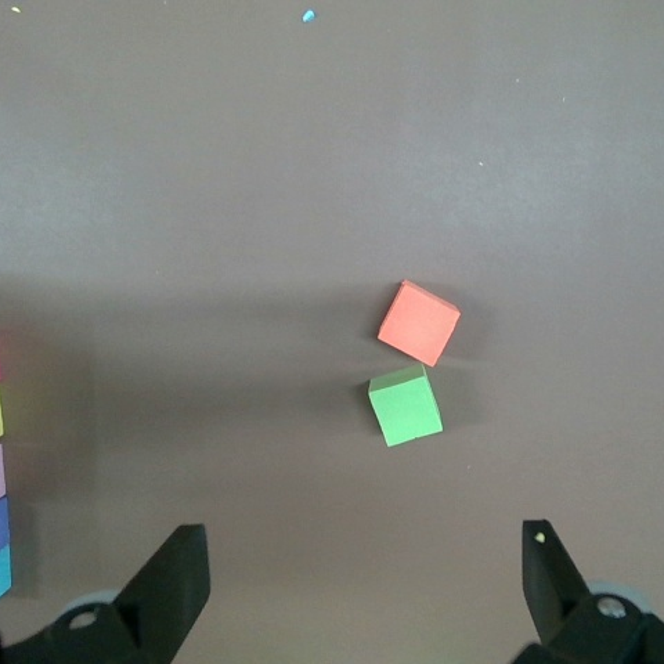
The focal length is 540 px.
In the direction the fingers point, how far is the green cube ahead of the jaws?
Roughly 14.2 in
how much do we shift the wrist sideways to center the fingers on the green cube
0.6 in right
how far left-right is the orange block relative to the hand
1.2 in right
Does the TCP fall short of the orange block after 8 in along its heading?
Yes
